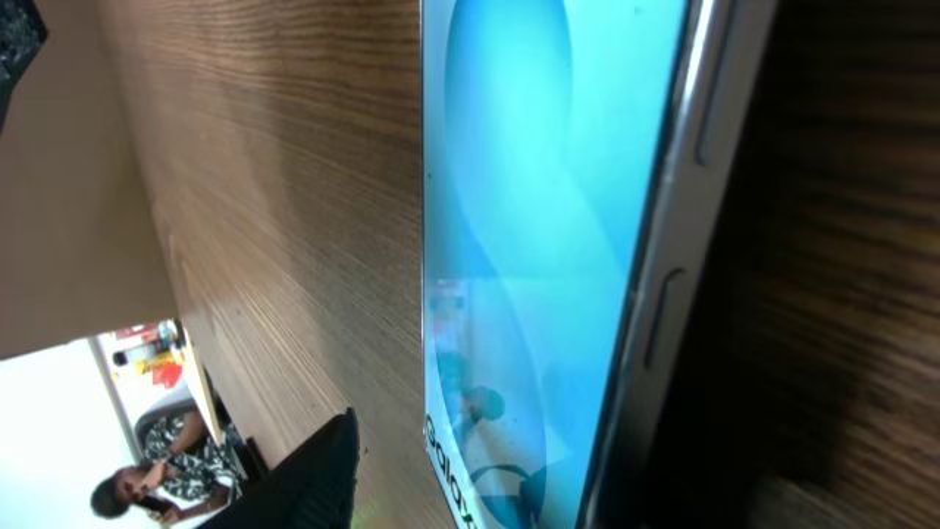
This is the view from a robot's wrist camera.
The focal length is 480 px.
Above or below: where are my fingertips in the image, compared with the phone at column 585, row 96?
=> Below
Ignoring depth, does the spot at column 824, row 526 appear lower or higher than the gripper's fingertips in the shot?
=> Lower
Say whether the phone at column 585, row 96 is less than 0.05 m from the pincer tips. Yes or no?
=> No
